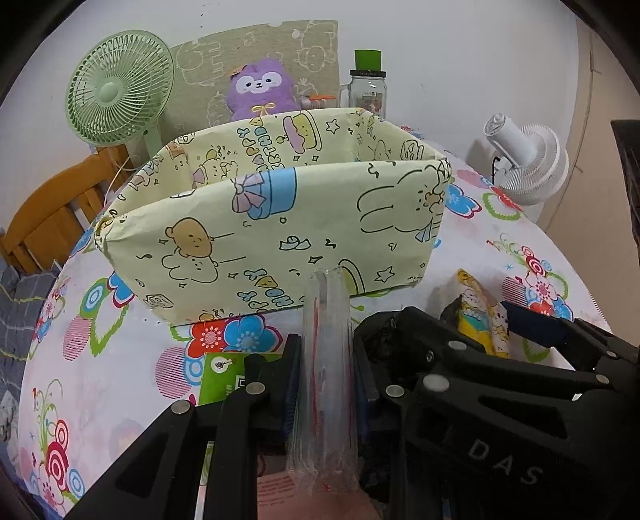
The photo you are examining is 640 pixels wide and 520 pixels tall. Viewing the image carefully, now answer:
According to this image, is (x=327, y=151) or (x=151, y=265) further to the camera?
(x=327, y=151)

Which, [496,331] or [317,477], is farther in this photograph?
[496,331]

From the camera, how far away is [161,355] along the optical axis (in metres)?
0.146

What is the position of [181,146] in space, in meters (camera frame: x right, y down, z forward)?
(-0.136, -0.129, 0.184)

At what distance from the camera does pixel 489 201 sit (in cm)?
26.2

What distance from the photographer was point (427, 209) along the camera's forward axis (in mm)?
120

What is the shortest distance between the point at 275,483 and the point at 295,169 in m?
0.138

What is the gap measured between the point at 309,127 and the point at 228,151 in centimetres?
8.1

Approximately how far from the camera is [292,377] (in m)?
0.084

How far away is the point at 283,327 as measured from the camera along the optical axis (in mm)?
160

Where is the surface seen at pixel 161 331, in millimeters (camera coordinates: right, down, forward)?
(-126, 40, 160)

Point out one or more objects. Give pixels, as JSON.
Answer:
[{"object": "clear plastic packet", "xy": [326, 360]}]

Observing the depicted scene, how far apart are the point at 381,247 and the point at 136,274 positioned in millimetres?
138

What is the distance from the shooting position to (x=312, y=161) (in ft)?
0.747

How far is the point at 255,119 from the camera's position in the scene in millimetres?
190

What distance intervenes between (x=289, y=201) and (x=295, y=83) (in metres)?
0.537

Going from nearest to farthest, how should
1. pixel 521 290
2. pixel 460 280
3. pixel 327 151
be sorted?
1. pixel 460 280
2. pixel 521 290
3. pixel 327 151

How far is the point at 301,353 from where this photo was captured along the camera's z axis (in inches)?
4.02
